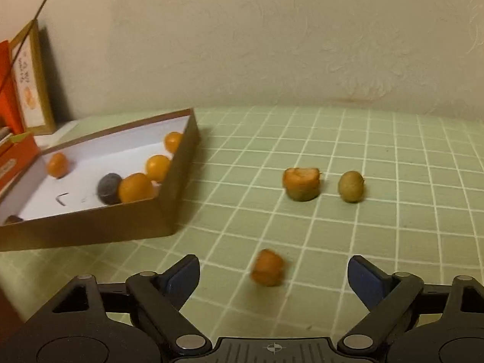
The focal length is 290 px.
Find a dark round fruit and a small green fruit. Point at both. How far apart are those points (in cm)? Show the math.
Dark round fruit: pixel (108, 187), depth ≈ 29.4 cm
Small green fruit: pixel (350, 186), depth ≈ 25.4 cm
Difference across the image ≈ 26.2 cm
Depth difference = 29.4 - 25.4 = 4.0 cm
Straight-line distance = √(difference across the image² + depth difference²) = √(26.2² + 4.0²) = 26.5 cm
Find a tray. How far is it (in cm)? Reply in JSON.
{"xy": [176, 190], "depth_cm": 28.3}
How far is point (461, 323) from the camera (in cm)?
5.6
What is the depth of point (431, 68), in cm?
36.3
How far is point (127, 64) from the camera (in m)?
0.524
